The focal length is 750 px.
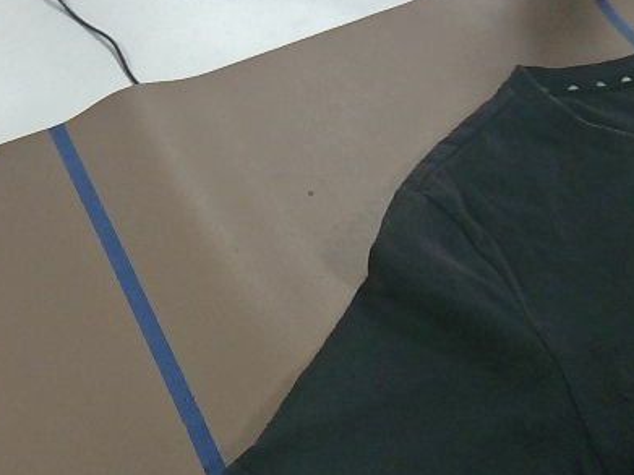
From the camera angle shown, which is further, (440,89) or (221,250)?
(440,89)

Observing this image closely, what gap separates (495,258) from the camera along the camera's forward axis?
0.436 m

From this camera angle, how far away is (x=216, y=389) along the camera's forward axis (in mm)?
390

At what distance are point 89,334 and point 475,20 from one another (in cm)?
34.8

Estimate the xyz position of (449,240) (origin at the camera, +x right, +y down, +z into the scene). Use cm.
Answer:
(7.6, 0.2, 43.3)

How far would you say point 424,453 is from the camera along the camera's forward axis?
379 millimetres

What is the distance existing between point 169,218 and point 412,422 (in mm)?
180

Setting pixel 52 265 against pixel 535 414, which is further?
pixel 52 265

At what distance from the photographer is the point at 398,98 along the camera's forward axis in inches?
19.87

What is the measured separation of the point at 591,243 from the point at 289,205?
0.179 metres

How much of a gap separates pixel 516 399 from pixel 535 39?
274 millimetres

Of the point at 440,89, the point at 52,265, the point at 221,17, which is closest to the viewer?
the point at 52,265

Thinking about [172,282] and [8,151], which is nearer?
[172,282]

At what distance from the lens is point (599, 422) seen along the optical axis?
1.288 feet

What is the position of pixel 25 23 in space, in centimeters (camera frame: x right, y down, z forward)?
(-25.8, -18.9, 65.5)

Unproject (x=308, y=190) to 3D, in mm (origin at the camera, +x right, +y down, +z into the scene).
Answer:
(-5, -29, 460)

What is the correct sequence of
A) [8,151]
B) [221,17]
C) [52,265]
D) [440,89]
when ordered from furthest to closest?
[221,17] > [440,89] > [8,151] > [52,265]

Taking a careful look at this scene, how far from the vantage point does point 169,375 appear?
392 mm

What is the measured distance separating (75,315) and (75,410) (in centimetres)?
5.3

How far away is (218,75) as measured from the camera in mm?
501

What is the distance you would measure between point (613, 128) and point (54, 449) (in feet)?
1.276

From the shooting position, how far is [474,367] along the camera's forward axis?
0.404 meters

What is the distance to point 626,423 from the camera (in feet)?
1.290
